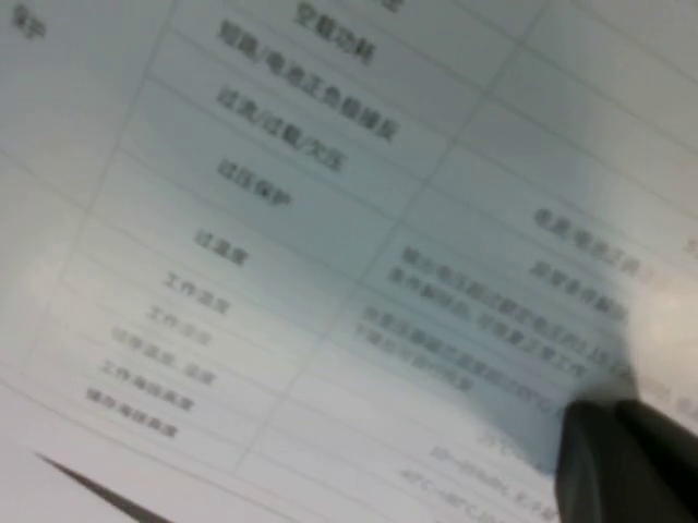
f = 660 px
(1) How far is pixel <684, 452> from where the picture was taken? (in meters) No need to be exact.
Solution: 0.10 m
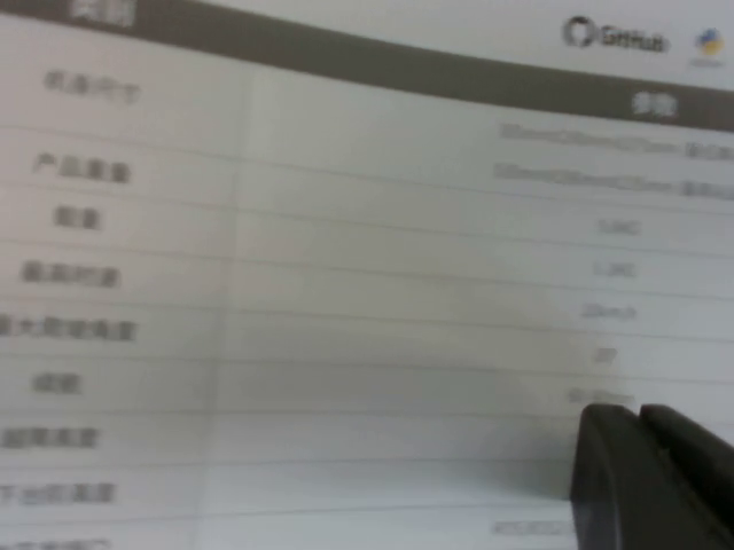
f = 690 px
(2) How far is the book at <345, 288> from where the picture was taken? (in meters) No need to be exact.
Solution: 0.13 m
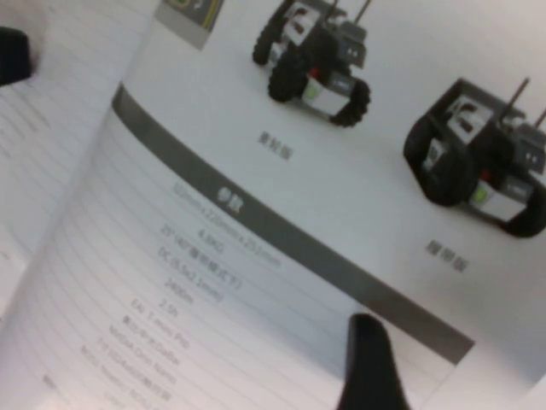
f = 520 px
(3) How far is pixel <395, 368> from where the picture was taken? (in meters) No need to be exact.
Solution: 0.09 m
